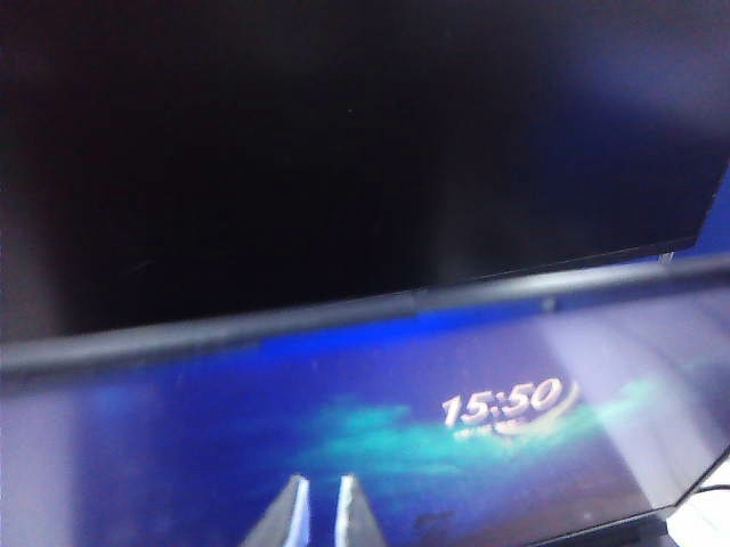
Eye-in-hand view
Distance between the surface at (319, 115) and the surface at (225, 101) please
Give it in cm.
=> 5.0cm.
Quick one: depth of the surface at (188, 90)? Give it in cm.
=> 25.1cm.
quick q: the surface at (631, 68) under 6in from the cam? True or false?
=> False.
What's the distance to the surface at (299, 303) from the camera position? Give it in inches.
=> 13.6in.
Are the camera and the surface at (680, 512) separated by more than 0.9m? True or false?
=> False.
